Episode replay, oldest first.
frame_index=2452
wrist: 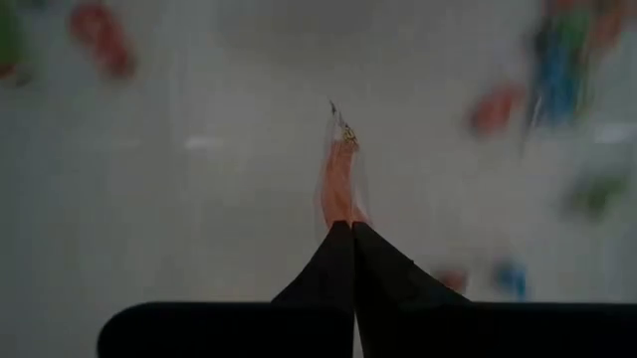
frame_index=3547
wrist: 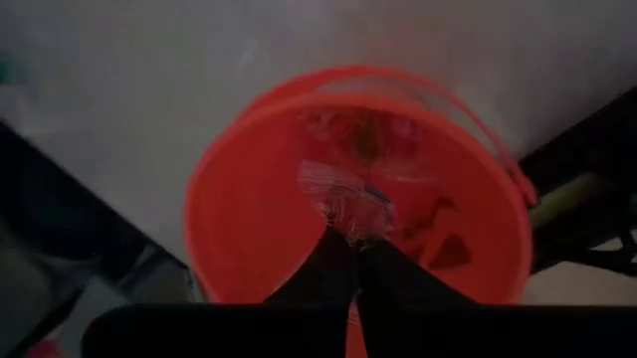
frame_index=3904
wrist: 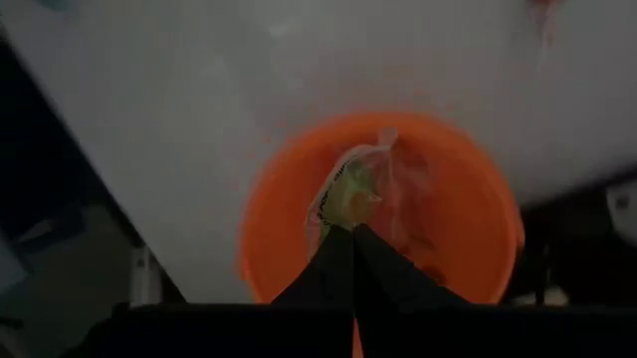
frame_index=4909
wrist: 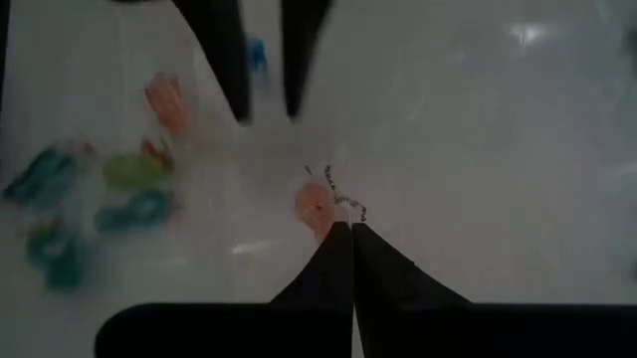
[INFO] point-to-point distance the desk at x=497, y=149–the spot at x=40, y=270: 0.338 m
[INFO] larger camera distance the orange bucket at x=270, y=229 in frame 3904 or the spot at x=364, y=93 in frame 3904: the spot at x=364, y=93 in frame 3904
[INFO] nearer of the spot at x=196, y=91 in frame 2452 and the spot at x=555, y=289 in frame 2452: the spot at x=196, y=91 in frame 2452
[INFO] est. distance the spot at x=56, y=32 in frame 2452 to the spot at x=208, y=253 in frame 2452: 0.175 m
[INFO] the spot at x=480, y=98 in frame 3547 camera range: 0.198 m
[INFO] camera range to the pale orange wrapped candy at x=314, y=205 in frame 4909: 0.235 m
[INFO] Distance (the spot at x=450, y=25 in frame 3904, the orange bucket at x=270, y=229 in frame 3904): 0.195 m
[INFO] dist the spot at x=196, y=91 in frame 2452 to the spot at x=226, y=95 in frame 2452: 0.020 m
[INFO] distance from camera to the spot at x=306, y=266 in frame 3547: 0.073 m
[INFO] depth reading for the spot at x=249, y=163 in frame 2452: 0.229 m
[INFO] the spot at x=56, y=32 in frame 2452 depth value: 0.208 m
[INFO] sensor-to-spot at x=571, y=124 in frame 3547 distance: 0.194 m
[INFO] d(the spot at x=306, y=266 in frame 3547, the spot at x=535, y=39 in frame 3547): 0.187 m
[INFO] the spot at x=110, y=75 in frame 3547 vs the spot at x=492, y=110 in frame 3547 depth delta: 0.045 m
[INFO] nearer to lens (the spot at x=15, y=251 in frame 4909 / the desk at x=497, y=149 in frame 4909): the spot at x=15, y=251 in frame 4909
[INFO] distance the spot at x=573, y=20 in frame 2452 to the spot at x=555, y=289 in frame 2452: 0.222 m
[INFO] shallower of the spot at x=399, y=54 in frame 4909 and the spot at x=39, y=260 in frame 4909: the spot at x=39, y=260 in frame 4909
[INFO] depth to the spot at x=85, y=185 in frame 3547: 0.306 m
